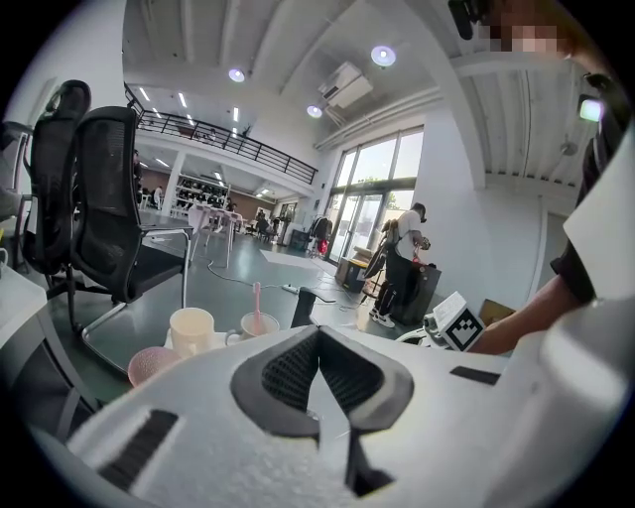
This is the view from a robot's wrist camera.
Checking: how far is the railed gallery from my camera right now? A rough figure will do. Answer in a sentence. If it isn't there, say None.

It's roughly 13 feet from the lens.

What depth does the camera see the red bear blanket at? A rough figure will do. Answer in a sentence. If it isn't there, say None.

None

